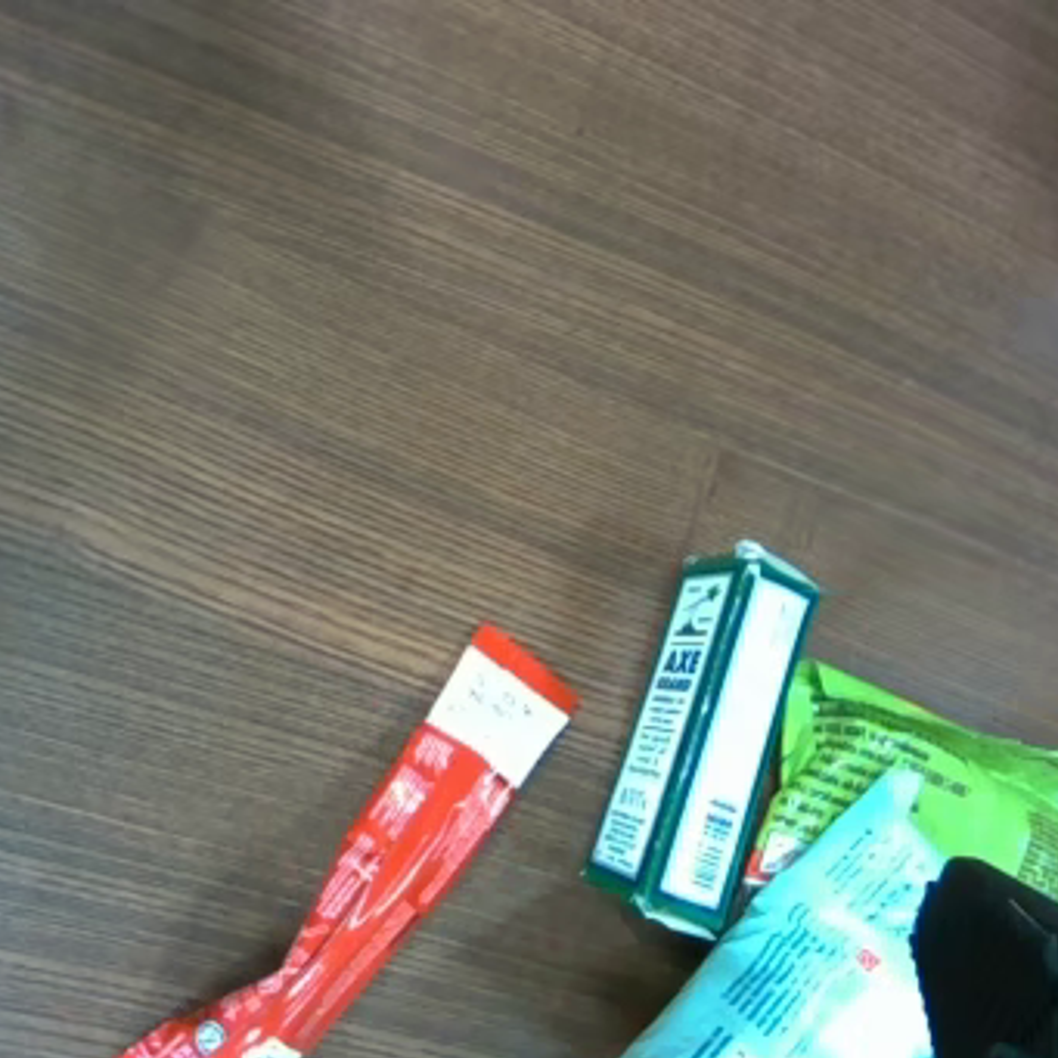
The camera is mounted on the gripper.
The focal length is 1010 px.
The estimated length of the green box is 9.8 cm.
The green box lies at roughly 24.9 cm from the camera.
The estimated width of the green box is 3.7 cm.
